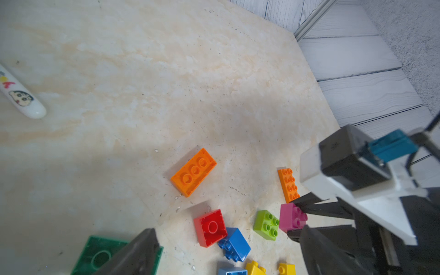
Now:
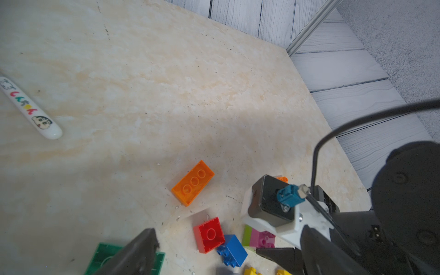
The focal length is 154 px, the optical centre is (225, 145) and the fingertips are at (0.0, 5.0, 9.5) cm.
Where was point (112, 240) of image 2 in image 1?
[105, 232]
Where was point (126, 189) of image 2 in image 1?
[121, 177]
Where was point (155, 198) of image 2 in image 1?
[152, 187]
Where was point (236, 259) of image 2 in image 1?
[239, 253]
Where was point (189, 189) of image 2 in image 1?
[189, 179]
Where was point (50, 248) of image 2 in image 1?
[35, 241]
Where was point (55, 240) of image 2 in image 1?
[41, 232]
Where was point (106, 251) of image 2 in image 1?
[98, 244]
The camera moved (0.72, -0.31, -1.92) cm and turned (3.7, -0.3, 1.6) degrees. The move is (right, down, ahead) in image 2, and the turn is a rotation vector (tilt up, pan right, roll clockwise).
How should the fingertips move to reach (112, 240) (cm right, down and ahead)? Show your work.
Same point in image 1: (105, 232)
Lens distortion: small
Without the rotation = (105, 232) rotated by (-3.7, 0.3, -1.6) degrees = (104, 249)
Shift in y = 249 - 240 = 9 px, too small to triangulate
Depth by eye ≈ 16.6 cm
Right of the camera ≈ -12.2 cm
Down from the camera ≈ 9.6 cm
Offset = (right, down, depth) - fingertips = (-12.2, 9.6, 16.6) - (0.0, 5.0, 9.5) = (-12.2, 4.6, 7.1) cm
Would the fingertips close on that exact spot? no
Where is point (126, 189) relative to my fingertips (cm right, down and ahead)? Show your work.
Same point in image 1: (121, 177)
Lens distortion: small
Without the rotation = (121, 177) rotated by (-3.7, 0.3, -1.6) degrees = (122, 190)
Shift in x = 122 - 126 = -4 px, too small to triangulate
Depth by eye ≈ 19.1 cm
Right of the camera ≈ -12.3 cm
Down from the camera ≈ 5.1 cm
Offset = (right, down, depth) - fingertips = (-12.3, 5.1, 19.1) - (0.0, 5.0, 9.5) = (-12.3, 0.1, 9.6) cm
Would the fingertips close on that exact spot? no
